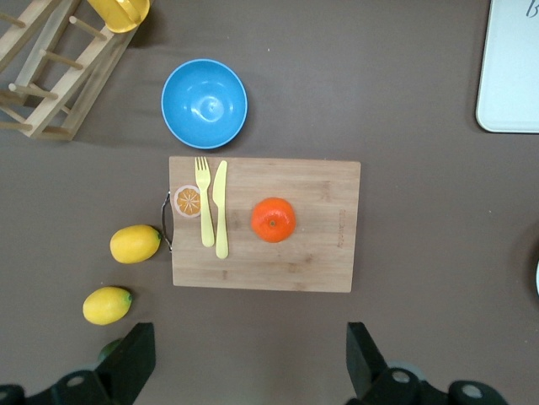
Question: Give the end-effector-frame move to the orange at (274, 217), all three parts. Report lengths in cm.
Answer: 1.3 to the right, then 1.3 up, then 35.7 forward

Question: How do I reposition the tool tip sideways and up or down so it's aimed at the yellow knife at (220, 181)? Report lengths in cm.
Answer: 8.0 to the left, then 6.8 up

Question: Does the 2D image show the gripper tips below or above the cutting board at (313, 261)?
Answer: below

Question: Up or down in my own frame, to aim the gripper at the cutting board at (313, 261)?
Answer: down

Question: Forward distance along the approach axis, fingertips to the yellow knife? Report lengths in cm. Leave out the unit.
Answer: 40.8

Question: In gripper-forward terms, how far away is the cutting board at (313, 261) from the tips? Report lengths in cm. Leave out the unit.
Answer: 42.0

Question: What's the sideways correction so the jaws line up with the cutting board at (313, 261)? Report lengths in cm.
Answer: 8.4 to the right

